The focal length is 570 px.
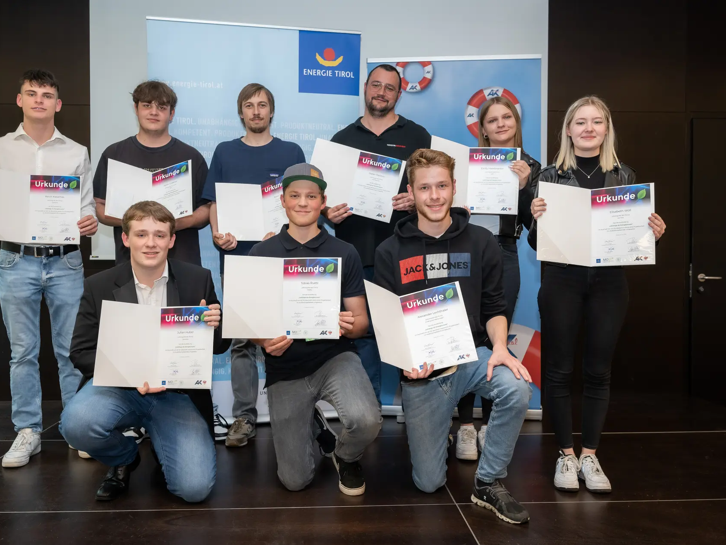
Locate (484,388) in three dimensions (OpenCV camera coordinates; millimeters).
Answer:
(576, 551, 2702)

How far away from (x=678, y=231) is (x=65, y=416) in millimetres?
5161

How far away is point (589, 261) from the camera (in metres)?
2.78

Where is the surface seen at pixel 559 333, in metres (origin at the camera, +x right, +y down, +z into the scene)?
(0.97, 0.30, 2.83)

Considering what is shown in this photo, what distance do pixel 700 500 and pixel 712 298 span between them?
3074 mm

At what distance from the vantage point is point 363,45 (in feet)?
16.5

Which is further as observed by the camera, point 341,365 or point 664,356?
point 664,356

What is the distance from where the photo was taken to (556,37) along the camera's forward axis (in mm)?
5130

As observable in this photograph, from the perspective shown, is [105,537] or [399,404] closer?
[105,537]

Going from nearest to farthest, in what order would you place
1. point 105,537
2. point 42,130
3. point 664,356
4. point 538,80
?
point 105,537
point 42,130
point 538,80
point 664,356

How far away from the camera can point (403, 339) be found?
8.29 ft

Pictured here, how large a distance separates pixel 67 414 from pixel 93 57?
3423 millimetres

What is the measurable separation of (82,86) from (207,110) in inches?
64.2

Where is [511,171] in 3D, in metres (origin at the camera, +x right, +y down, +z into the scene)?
(0.83, -0.57, 3.20)

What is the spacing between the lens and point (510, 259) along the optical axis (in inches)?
134

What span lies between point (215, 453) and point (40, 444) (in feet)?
3.94

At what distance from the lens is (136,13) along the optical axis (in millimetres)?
4786

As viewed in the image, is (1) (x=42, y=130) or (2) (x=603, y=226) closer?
(2) (x=603, y=226)

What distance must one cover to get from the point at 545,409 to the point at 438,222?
2.42 m

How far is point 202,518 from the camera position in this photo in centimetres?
251

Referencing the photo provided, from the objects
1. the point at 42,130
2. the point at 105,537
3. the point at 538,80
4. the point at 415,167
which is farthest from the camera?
the point at 538,80

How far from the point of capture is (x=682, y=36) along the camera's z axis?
205 inches

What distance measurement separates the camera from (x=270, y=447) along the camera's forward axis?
3494 millimetres
